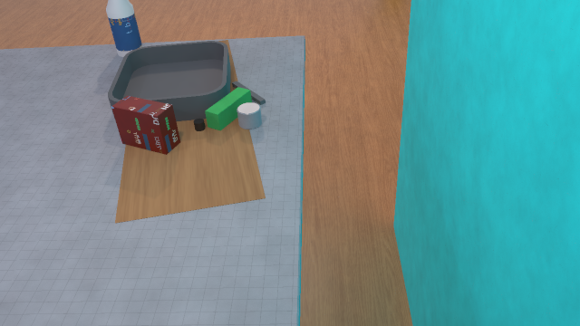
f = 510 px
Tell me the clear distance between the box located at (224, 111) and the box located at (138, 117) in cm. 6.1
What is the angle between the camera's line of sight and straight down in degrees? 54
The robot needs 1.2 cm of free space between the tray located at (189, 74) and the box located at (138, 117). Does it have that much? yes
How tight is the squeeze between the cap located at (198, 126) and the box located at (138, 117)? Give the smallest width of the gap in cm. 4.2
